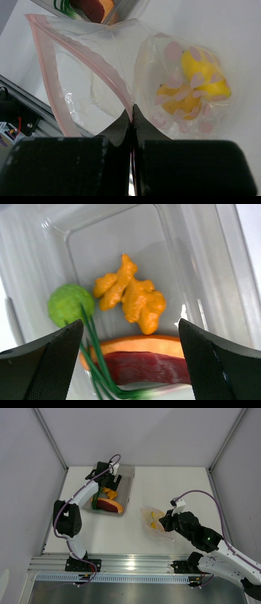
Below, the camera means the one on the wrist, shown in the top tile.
The yellow lemon at column 204, row 77 has a depth from the camera of 308 millimeters.
The spot at column 10, row 133 has a depth from the camera of 478 millimeters.
The spot at column 49, row 7 has a depth from the camera of 540 millimeters.
The spot at column 19, row 31 has a depth from the camera of 596 millimeters.
The spot at column 30, row 125 has a depth from the camera of 462 millimeters.
The spot at column 247, row 55 has a depth from the camera of 331 millimeters.
The camera's distance to the spot at column 222, row 67 comes out to 341 millimeters.
